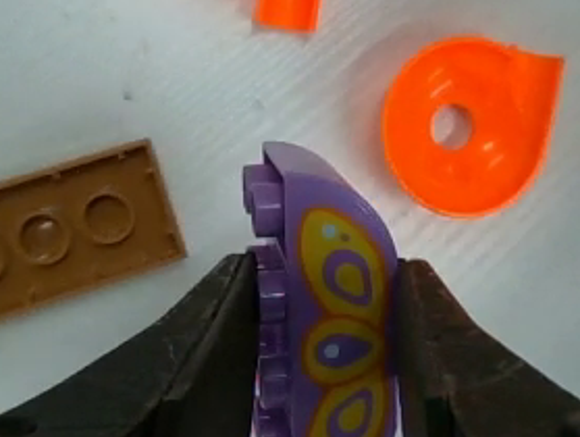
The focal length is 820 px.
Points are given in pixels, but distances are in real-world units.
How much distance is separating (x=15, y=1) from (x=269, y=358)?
0.120 meters

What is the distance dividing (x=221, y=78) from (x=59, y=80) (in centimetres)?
4.1

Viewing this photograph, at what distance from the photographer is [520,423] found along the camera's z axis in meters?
0.074

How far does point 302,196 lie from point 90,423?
71mm

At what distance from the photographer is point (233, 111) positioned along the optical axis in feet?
0.715

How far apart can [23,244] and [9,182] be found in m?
0.016

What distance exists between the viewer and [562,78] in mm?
232

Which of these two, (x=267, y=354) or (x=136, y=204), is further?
(x=136, y=204)

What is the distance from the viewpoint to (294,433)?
5.52 inches

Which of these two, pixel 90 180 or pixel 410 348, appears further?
pixel 90 180

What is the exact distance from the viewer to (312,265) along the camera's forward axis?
0.140 metres

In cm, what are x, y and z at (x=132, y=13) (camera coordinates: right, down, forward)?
(-4.0, -5.3, 21.0)

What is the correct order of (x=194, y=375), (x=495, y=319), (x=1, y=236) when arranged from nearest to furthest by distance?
1. (x=194, y=375)
2. (x=1, y=236)
3. (x=495, y=319)

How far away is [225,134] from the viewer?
218 millimetres

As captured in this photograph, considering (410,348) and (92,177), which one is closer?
(410,348)

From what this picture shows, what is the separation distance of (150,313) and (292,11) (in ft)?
0.289

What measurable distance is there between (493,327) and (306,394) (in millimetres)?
114

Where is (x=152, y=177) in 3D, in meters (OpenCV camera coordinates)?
(-0.034, -0.010, 0.209)

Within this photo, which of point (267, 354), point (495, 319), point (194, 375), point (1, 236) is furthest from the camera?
point (495, 319)

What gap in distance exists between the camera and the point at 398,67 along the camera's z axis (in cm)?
22.4

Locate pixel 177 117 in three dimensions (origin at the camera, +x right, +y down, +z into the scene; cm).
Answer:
(-2.9, -2.7, 21.6)

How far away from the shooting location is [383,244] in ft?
0.474

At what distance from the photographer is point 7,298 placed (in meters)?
0.208
